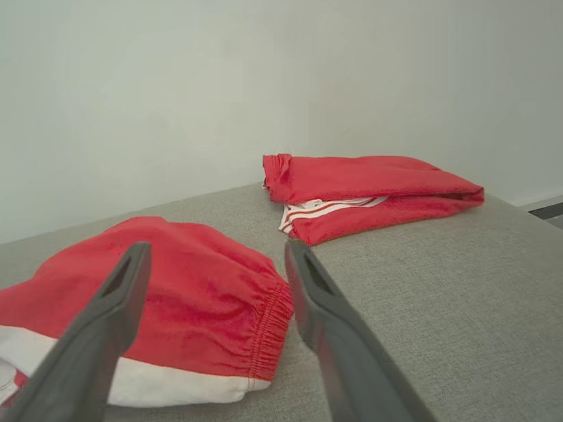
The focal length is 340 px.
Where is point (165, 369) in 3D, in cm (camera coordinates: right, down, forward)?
(-6.5, 9.0, 17.3)

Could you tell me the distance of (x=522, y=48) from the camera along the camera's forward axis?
0.708m

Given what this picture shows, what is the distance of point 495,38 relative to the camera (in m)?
0.686

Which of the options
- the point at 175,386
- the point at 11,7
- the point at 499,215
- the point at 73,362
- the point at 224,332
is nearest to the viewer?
the point at 73,362

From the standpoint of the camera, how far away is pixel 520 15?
68.1 cm

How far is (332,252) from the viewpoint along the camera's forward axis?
1.009 ft

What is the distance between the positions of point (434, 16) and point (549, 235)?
1.576 feet

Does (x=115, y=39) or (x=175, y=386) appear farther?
(x=115, y=39)

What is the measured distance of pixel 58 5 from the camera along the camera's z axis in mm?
474

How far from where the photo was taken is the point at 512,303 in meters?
0.249

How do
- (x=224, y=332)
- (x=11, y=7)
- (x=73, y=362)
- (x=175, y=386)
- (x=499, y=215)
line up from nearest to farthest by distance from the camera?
1. (x=73, y=362)
2. (x=175, y=386)
3. (x=224, y=332)
4. (x=499, y=215)
5. (x=11, y=7)

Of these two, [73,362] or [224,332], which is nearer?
[73,362]

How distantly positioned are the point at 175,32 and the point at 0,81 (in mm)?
295

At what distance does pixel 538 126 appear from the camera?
0.790m

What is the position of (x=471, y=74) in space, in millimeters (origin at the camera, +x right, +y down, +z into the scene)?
(356, -256, 701)

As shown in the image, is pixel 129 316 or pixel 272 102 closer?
pixel 129 316

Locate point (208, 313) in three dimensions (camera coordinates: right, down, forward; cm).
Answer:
(-4.5, 6.2, 19.3)

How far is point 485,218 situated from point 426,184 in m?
0.064

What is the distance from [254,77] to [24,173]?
44.4 centimetres

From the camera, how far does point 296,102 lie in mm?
629

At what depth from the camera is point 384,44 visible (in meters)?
0.635

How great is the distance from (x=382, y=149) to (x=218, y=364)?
61.6cm

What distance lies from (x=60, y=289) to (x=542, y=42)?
902 mm
